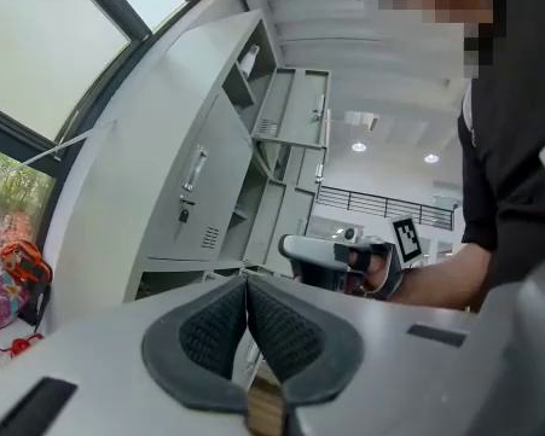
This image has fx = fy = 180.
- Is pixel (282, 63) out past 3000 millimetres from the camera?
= nope
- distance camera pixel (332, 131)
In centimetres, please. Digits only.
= 548.6
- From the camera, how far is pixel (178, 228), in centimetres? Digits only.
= 38.0
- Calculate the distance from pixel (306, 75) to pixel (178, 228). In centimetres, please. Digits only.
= 80.7
